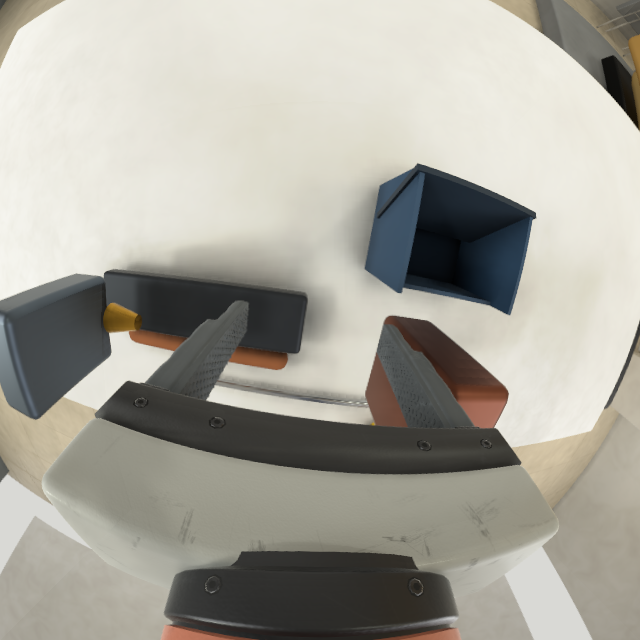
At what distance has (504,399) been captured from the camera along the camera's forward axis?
0.423 feet

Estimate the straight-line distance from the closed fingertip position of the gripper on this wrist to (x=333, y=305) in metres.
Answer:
0.130

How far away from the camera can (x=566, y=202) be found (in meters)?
0.298

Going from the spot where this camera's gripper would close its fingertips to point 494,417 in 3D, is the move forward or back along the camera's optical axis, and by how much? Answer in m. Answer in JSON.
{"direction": "back", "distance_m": 0.076}

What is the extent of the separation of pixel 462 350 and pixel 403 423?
0.067m

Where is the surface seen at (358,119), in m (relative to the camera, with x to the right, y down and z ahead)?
(0.045, -0.233, 0.263)

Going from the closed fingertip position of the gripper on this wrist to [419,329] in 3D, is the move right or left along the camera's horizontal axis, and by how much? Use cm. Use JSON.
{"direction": "right", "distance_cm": 8.3}

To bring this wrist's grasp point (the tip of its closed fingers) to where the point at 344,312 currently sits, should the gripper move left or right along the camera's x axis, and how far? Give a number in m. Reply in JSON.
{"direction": "right", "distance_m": 0.034}

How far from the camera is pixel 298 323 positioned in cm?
30.0

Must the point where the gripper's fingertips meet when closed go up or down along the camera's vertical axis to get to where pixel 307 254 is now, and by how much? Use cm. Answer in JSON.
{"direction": "up", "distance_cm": 8.1}

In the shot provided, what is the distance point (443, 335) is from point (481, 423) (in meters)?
0.088

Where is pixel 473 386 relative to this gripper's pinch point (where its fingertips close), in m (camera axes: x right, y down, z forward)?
(0.086, 0.030, -0.078)

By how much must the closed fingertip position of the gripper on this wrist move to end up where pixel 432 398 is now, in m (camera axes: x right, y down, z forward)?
(0.056, 0.030, -0.091)

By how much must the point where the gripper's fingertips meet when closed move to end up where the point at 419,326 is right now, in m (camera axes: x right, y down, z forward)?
(0.086, 0.000, 0.010)

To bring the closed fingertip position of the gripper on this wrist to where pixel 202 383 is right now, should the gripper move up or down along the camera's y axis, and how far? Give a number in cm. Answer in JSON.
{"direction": "down", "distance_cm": 2.3}

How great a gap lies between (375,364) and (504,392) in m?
0.128

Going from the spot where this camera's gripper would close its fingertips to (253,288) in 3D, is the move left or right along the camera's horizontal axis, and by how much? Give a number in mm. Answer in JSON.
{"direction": "left", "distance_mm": 67}

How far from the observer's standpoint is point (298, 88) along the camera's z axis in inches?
9.68

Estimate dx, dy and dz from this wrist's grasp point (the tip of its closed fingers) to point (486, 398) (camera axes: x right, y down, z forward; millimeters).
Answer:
(94, 37, -81)

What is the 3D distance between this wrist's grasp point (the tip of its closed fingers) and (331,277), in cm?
12.9
